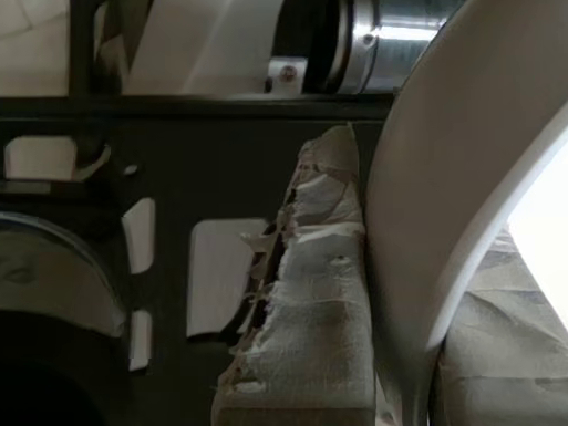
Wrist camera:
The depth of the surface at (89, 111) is 25.8 centimetres.
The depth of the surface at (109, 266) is 25.6 centimetres.
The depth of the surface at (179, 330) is 29.8 centimetres.
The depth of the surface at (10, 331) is 18.5 centimetres.
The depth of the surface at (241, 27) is 49.6 centimetres.
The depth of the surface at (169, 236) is 27.8 centimetres.
